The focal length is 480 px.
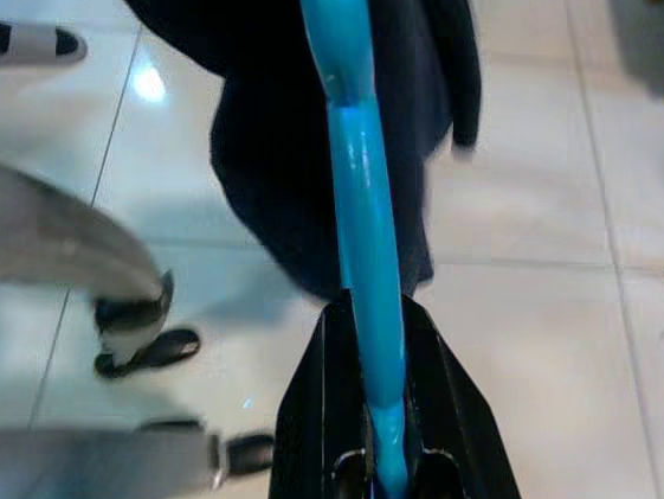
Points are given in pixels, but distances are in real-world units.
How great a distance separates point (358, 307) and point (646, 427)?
900 mm

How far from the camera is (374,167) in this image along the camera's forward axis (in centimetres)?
6.9

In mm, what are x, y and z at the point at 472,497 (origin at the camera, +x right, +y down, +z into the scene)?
(18, 32, 62)

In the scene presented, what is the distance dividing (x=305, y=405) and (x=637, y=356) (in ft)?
2.958

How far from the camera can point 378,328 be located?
0.069 meters

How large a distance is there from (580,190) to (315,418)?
0.961 m

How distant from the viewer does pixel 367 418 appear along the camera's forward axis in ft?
0.229

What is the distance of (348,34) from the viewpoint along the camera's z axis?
6.5 cm

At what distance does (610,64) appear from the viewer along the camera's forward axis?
98.4 centimetres

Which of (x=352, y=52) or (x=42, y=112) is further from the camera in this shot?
(x=42, y=112)

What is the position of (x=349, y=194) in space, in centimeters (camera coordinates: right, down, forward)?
(0.3, -0.8, 6.9)

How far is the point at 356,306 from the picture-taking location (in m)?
0.070

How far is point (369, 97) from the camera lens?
0.070 metres

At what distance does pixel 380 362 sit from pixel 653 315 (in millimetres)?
928

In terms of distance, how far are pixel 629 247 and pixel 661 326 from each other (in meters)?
0.145

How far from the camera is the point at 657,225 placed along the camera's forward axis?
0.859 metres

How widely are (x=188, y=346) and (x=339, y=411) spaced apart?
0.723m

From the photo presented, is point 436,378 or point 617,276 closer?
point 436,378

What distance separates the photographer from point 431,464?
0.065 meters

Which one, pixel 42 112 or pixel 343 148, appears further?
pixel 42 112

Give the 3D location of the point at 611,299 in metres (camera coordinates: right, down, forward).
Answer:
(0.485, 0.086, 0.822)
